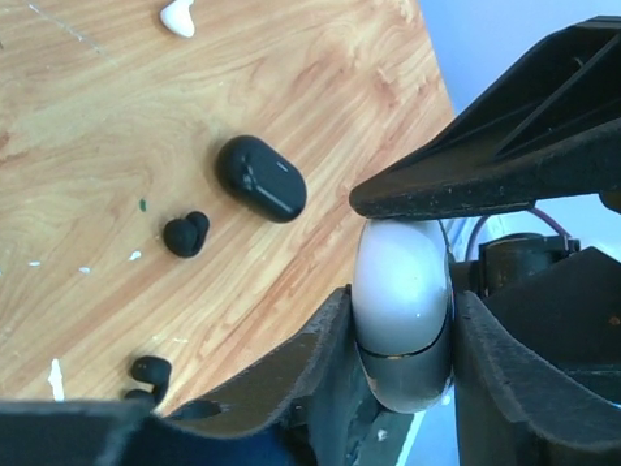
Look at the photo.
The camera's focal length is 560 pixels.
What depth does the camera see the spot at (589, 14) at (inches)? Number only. 22.9
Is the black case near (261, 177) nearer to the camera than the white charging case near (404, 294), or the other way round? white charging case
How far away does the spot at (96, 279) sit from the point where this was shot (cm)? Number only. 26.6
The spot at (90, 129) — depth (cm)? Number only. 27.4
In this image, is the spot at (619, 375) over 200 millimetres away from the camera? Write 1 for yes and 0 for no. 0
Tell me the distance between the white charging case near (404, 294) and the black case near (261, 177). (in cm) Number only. 21.9
